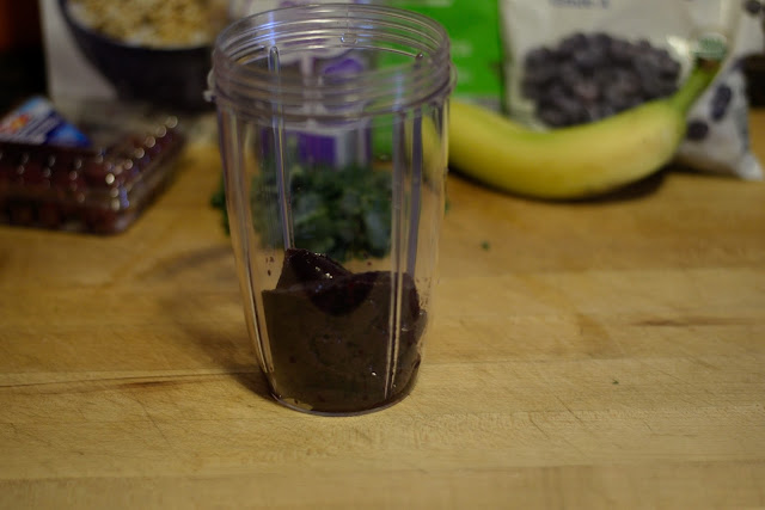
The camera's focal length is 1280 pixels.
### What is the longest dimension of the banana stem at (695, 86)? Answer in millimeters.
34 millimeters end to end.

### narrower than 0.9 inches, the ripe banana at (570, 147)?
no

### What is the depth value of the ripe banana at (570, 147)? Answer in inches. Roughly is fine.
Its depth is about 28 inches.

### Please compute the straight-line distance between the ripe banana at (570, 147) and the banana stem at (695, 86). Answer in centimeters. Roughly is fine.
Somewhere around 8 centimeters.

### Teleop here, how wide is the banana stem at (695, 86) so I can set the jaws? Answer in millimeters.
Looks like 12 millimeters.

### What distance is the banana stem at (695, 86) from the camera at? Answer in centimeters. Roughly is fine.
Depth: 73 centimeters.

